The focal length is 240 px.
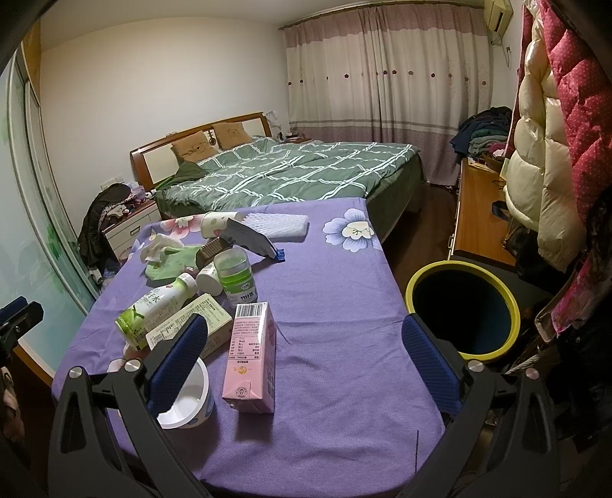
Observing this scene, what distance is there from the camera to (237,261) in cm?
31.4

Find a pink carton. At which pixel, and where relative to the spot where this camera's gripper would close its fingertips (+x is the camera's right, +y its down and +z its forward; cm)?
[251,358], offset (-5.2, 6.9, 7.8)

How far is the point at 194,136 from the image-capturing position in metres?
2.191

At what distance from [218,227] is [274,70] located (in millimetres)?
3555

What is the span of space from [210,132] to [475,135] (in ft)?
9.380

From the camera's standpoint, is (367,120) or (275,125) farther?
(275,125)

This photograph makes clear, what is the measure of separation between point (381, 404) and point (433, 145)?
3008mm

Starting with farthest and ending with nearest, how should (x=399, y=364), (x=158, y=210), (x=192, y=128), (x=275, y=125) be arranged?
(x=275, y=125) > (x=192, y=128) > (x=158, y=210) > (x=399, y=364)

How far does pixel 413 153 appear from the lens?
179.1 cm

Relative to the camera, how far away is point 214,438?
17.2 centimetres

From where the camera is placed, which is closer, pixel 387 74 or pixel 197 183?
pixel 197 183

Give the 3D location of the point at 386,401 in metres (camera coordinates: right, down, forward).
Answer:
(0.085, 0.154, 0.193)

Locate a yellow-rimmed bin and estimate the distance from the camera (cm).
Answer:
(463,307), 42.1 cm

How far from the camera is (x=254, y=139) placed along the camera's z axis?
268.7 cm

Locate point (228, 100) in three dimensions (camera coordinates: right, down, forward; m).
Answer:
(-0.970, -1.934, 2.470)

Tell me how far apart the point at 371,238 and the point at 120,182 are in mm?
2476

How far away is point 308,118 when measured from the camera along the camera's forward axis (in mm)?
3225

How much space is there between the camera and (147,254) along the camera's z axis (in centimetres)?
42.9

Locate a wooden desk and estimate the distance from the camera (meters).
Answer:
(480, 218), 0.780 meters

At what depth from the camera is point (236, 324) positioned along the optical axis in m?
0.245
